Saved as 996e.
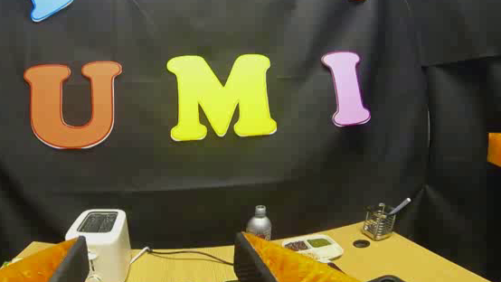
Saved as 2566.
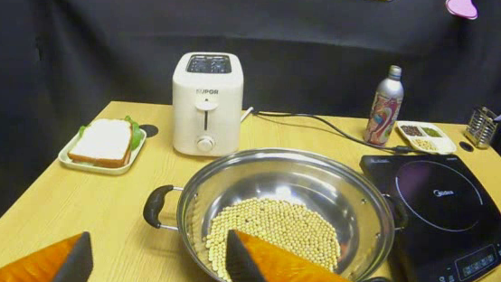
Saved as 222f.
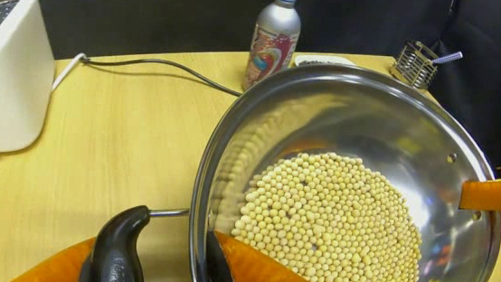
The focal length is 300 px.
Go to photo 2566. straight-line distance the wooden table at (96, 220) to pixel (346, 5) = 791mm
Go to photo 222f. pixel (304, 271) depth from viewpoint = 172mm
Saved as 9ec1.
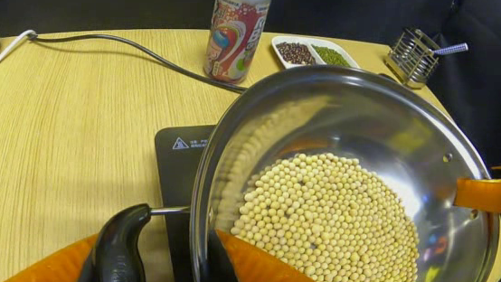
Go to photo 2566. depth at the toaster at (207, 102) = 439mm
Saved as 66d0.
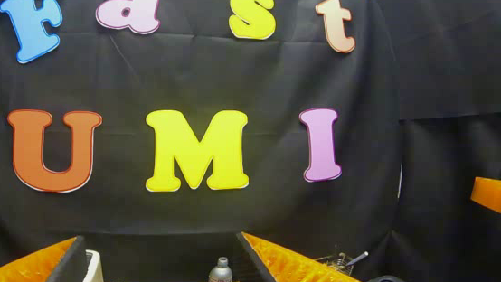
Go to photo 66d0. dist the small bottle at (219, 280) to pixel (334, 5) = 1233mm
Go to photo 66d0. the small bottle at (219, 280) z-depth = 650mm
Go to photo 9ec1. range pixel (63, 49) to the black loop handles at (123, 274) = 380mm
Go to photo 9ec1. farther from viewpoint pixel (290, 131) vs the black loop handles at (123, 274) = pixel (290, 131)
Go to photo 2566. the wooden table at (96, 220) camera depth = 336mm
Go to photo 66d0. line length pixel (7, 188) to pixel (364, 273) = 1324mm
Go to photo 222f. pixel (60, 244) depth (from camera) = 218mm
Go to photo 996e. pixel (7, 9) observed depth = 604mm
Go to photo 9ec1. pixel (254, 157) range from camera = 203mm
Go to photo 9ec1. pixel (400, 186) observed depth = 244mm
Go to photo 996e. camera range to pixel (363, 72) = 972mm
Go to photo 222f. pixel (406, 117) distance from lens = 232mm
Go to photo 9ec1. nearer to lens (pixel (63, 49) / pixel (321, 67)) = pixel (321, 67)
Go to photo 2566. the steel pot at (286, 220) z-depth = 391mm
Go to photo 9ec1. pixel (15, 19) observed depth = 337mm
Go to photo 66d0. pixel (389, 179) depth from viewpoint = 1026mm
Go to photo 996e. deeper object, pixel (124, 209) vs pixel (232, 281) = pixel (124, 209)
